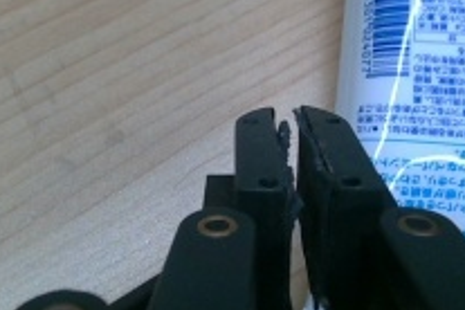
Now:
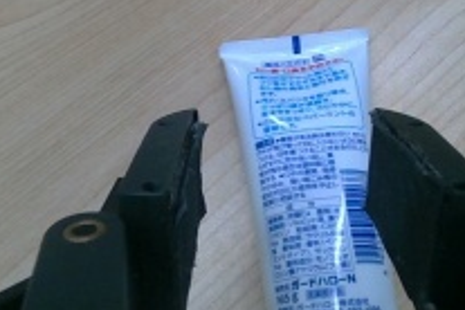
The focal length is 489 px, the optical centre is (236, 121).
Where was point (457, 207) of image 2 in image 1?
on the gripper
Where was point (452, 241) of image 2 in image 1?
on the gripper
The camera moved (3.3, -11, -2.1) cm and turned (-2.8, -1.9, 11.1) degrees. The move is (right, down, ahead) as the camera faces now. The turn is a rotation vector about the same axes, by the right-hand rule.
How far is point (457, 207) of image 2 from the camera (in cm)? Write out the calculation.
Match in image 1: it moves with the camera, so can't triangulate
Depth ≈ 7.1 cm
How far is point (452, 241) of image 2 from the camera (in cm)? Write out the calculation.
Match in image 1: it moves with the camera, so can't triangulate
Depth ≈ 7.3 cm
